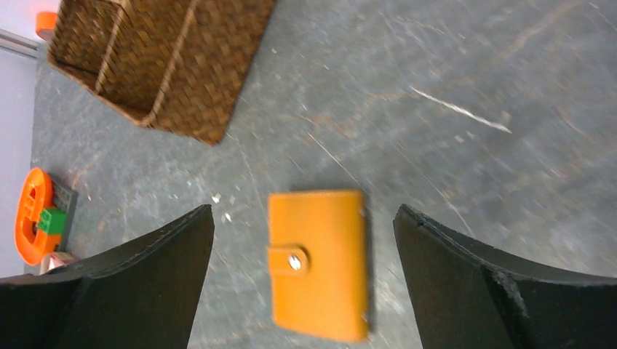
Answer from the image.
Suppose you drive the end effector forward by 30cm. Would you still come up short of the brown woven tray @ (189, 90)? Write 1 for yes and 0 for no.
0
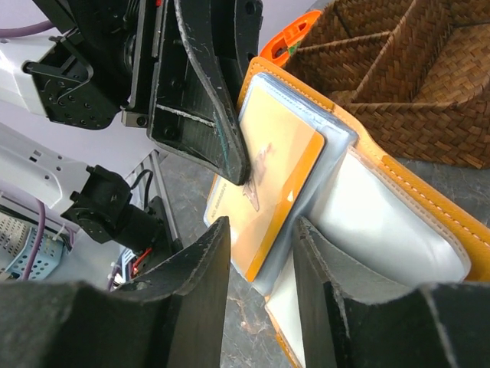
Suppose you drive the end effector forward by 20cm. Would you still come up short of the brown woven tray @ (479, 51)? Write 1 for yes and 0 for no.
1
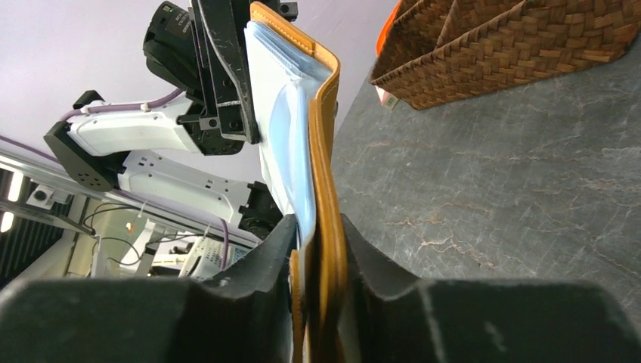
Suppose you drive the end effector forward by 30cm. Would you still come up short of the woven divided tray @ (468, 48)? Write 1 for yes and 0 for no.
0
